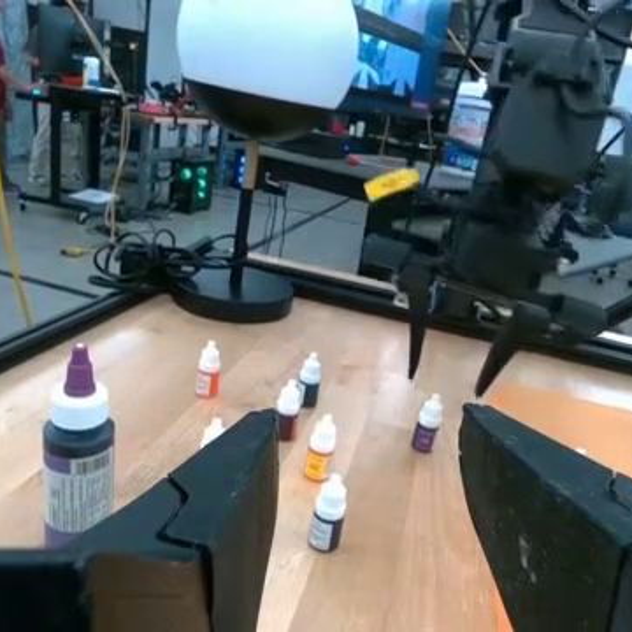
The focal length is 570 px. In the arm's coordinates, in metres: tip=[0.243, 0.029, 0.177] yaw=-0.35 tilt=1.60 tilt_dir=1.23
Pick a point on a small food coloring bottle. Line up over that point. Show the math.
Small food coloring bottle: pixel (325, 438)
Spot straight below the gripper: below the image
Gap right in the image: about 0.022 m
Gap up in the image: about 0.253 m
Image right, in the arm's axes = (cos(yaw), sin(yaw)) = (cos(-0.35), sin(-0.35)) = (0.939, -0.343)
Image up, in the arm's axes = (-sin(yaw), cos(yaw)) = (0.343, 0.939)
Move = gap right * image right + gap up * image up = 0.022 * (0.939, -0.343) + 0.253 * (0.343, 0.939) = (0.107, 0.230) m
Target = tip + move = (0.243, 0.029) + (0.107, 0.230) = (0.350, 0.259) m
Length of the move = sqrt(0.107^2 + 0.230^2) = 0.254 m
Already lined up (within 0.02 m)? 0.254 >= 0.02, so no
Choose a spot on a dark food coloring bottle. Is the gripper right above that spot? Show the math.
Dark food coloring bottle: pixel (313, 369)
Spot straight below the gripper: below the image
Gap right in the image: about 0.012 m
Gap up in the image: about 0.359 m
Image right, in the arm's axes = (cos(yaw), sin(yaw)) = (cos(-0.35), sin(-0.35)) = (0.939, -0.343)
Image up, in the arm's axes = (-sin(yaw), cos(yaw)) = (0.343, 0.939)
Move = gap right * image right + gap up * image up = 0.012 * (0.939, -0.343) + 0.359 * (0.343, 0.939) = (0.134, 0.333) m
Target = tip + move = (0.243, 0.029) + (0.134, 0.333) = (0.377, 0.362) m
Length of the move = sqrt(0.134^2 + 0.333^2) = 0.359 m
Lined up (within 0.02 m)? 0.359 >= 0.02, so no
